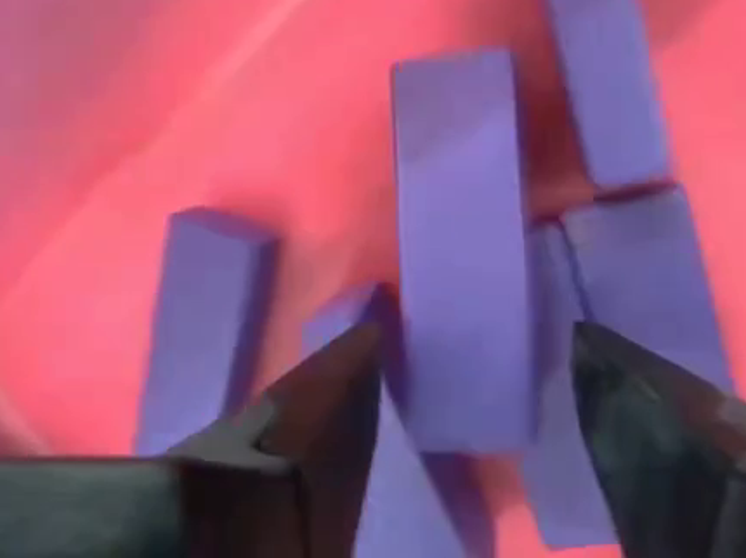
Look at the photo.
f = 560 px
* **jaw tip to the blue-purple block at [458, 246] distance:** 22 mm.
